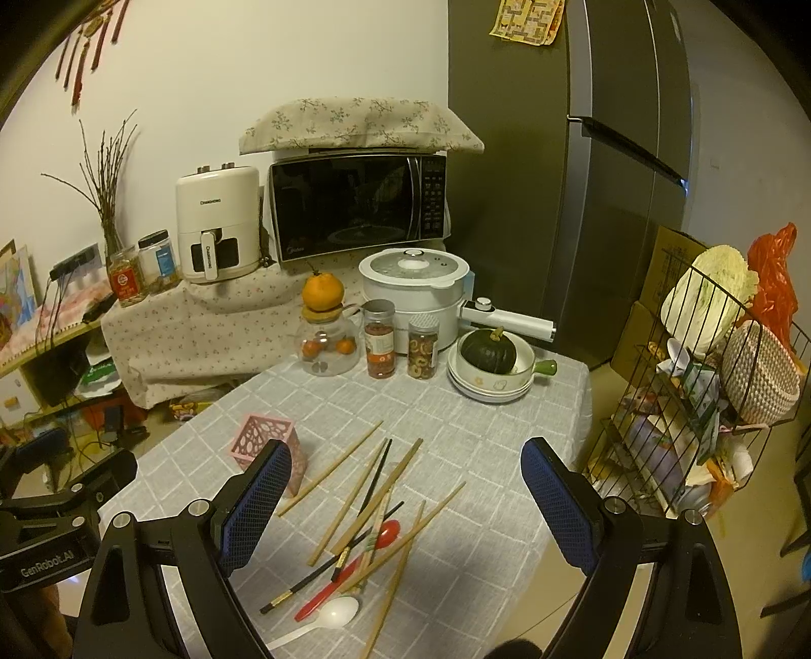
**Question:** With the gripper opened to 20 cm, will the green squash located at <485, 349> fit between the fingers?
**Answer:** yes

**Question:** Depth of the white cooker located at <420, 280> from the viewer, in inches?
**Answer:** 22.2 in

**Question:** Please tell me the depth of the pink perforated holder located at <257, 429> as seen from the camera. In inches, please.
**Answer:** 15.6 in

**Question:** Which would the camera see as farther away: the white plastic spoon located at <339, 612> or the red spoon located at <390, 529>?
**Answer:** the red spoon

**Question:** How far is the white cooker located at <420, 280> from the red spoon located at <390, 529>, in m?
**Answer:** 0.420 m

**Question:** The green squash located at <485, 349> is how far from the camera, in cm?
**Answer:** 52.2 cm

